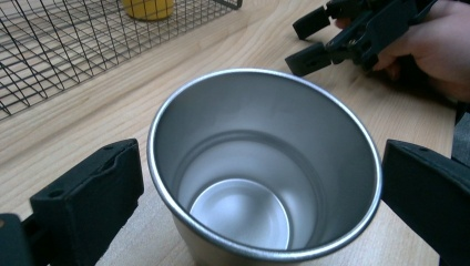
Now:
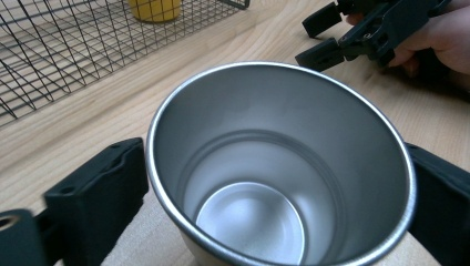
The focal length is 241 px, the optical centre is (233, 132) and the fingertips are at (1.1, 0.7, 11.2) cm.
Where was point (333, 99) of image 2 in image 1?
[316, 105]
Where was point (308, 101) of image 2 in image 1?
[294, 105]
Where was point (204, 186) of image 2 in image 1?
[198, 182]
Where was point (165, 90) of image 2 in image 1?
[159, 89]
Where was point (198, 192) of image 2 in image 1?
[192, 187]
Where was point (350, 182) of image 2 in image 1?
[330, 180]
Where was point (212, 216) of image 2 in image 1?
[204, 210]
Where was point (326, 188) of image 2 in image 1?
[309, 185]
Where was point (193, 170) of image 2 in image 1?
[188, 166]
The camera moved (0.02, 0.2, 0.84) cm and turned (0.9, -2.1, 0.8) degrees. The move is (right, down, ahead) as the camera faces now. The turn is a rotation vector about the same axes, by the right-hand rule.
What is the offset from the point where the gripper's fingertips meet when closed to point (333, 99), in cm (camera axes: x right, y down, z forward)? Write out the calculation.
In image 1: (316, 105)
Lens distortion: small
Without the rotation = (316, 105) rotated by (-0.9, 2.1, -0.8) degrees = (325, 107)
Disparity in x = 325 - 333 = -8 px, too small to triangulate
Depth ≈ 9.6 cm
Right of the camera = (x - centre x) × depth / focal length = (333 - 233) × 9.6 / 241 = 4.0 cm
Down from the camera = (y - centre y) × depth / focal length = (99 - 132) × 9.6 / 241 = -1.3 cm
Offset = (right, down, depth) - fingertips = (4.0, -1.3, 9.6) - (1.1, 0.7, 11.2) = (2.9, -2.0, -1.6) cm
Between the fingers? no
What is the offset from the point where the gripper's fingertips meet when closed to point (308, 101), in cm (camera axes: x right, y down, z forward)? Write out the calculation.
In image 1: (294, 105)
Lens distortion: small
Without the rotation = (294, 105) rotated by (-0.9, 2.1, -0.8) degrees = (303, 108)
Disparity in y = 108 - 101 = 7 px, too small to triangulate
Depth ≈ 10.2 cm
Right of the camera = (x - centre x) × depth / focal length = (308 - 233) × 10.2 / 241 = 3.2 cm
Down from the camera = (y - centre y) × depth / focal length = (101 - 132) × 10.2 / 241 = -1.3 cm
Offset = (right, down, depth) - fingertips = (3.2, -1.3, 10.2) - (1.1, 0.7, 11.2) = (2.1, -2.0, -1.0) cm
Between the fingers? no
